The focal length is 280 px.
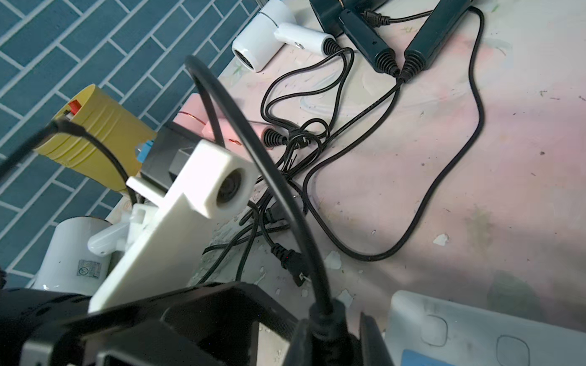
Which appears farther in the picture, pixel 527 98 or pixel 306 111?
pixel 306 111

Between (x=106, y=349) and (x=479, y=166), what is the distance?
265 millimetres

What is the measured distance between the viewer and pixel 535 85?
233 mm

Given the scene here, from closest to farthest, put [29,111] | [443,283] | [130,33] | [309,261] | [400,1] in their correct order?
[309,261], [443,283], [400,1], [29,111], [130,33]

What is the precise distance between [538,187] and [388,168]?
12.5 centimetres

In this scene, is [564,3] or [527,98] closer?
[527,98]

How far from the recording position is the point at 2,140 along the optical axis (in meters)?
0.516

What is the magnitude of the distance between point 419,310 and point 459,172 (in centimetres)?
12.3

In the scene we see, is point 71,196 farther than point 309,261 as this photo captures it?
Yes

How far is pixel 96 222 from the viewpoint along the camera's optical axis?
0.475 metres

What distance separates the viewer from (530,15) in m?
0.270

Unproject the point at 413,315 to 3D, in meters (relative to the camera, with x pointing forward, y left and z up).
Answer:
(0.180, -0.080, -0.081)

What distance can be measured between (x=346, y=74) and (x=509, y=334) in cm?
33.2

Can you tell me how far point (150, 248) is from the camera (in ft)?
0.434

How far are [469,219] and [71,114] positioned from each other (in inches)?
22.49

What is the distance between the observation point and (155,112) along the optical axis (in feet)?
2.131

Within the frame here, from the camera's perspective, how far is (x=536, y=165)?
20.4cm

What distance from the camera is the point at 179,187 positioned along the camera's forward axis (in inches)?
5.26

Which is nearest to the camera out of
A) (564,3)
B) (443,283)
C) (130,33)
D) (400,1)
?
(443,283)

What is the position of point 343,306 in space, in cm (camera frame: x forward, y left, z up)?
(8.5, -1.6, -3.4)

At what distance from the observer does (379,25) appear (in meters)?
0.406

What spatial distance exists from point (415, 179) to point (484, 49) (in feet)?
0.555

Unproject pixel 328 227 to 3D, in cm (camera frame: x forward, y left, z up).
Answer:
(28.9, -3.8, -4.2)
